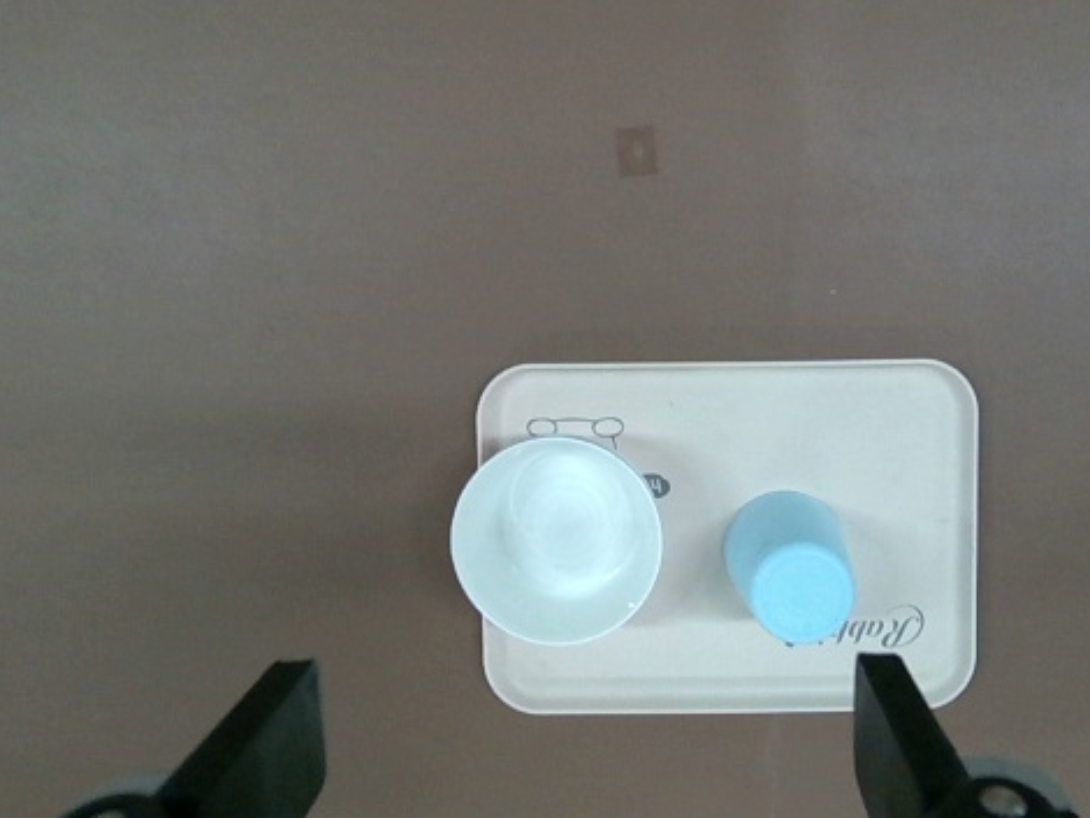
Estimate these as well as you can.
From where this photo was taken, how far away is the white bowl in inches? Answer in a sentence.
The range from the camera to the white bowl is 21.5 inches.

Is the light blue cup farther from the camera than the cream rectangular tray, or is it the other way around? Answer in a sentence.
Between the cream rectangular tray and the light blue cup, the one that lies farther from the camera is the cream rectangular tray.

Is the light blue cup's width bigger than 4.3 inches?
no

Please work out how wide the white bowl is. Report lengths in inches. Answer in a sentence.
The breadth of the white bowl is about 4.6 inches.

